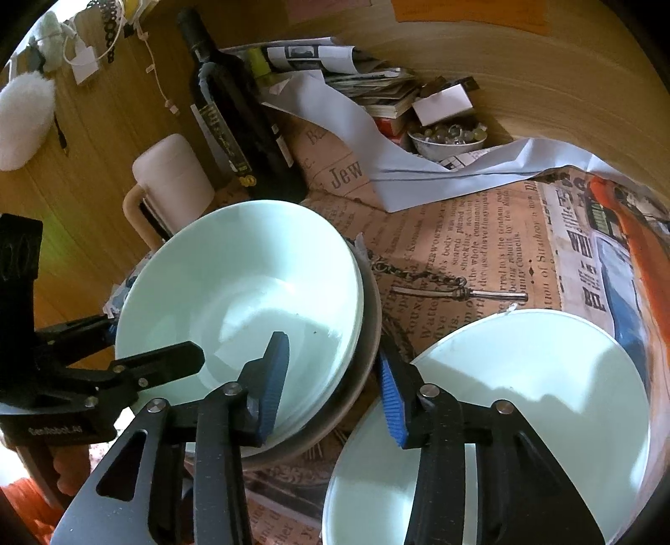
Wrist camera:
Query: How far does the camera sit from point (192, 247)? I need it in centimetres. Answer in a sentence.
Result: From the lens, point (192, 247) is about 16.2 cm away.
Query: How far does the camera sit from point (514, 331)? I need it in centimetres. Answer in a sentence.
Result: From the lens, point (514, 331) is about 10.4 cm away.
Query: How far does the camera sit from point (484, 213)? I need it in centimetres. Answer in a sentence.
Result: From the lens, point (484, 213) is about 21.3 cm away.
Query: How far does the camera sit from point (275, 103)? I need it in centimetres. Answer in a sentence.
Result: From the lens, point (275, 103) is about 23.2 cm away.
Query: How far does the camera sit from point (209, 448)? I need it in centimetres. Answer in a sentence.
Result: From the lens, point (209, 448) is about 5.0 cm away.
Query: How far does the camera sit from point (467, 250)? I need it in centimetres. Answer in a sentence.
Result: From the lens, point (467, 250) is about 18.9 cm away.
